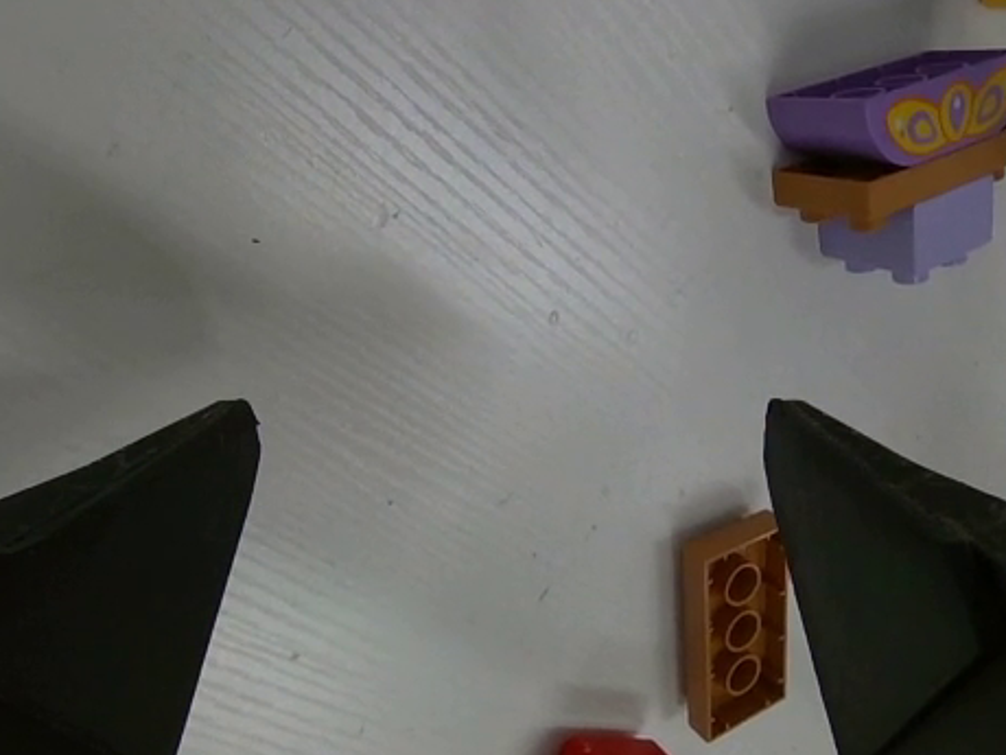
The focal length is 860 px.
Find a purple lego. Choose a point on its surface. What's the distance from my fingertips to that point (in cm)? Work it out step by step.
Where the fingertips would meet: pixel (504, 418), depth ≈ 14.9 cm
Purple lego: pixel (941, 230), depth ≈ 21.7 cm
Forward = object depth − fingertip depth = 21.7 − 14.9 = 6.8 cm
Right of the fingertips ≈ 10.9 cm
Down from the fingertips ≈ -4.0 cm
Straight-line distance = √(forward² + right² + down²) = √(6.8² + 10.9² + (-4.0)²) = 13.5 cm
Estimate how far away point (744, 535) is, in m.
0.240
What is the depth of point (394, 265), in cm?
17.9
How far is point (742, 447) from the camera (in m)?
0.245
